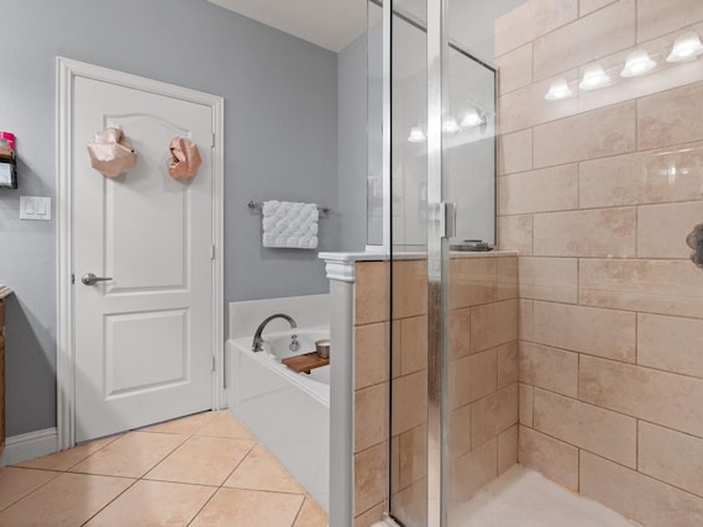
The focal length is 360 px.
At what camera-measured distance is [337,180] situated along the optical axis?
2.91 metres

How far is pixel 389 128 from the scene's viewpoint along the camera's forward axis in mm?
1436

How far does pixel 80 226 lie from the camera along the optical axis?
199 cm

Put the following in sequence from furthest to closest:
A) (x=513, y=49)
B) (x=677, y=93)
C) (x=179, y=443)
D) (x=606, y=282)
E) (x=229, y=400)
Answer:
(x=229, y=400) → (x=179, y=443) → (x=513, y=49) → (x=606, y=282) → (x=677, y=93)

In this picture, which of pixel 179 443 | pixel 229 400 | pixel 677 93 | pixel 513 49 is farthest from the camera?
pixel 229 400

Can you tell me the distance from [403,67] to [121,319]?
1982 millimetres

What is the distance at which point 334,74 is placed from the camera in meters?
2.88

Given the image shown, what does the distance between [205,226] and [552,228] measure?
77.6 inches

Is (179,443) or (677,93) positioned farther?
(179,443)

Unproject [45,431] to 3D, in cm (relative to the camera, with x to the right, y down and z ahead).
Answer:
(-155, 85, 191)

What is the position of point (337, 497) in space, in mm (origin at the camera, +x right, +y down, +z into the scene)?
(-44, 801, 1235)

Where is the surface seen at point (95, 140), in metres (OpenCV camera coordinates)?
(-1.35, -0.65, 1.98)

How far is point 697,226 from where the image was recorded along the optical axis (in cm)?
102

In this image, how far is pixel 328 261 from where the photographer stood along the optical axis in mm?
1217

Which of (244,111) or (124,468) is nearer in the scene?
(124,468)

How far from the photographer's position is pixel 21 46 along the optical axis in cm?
186

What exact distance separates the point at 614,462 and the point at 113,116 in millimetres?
2910

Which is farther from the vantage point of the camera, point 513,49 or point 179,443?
point 179,443

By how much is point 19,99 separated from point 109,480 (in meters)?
1.88

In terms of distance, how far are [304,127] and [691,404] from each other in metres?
2.64

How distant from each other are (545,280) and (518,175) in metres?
0.48

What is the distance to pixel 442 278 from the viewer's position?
121 cm

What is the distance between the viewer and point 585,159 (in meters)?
1.37
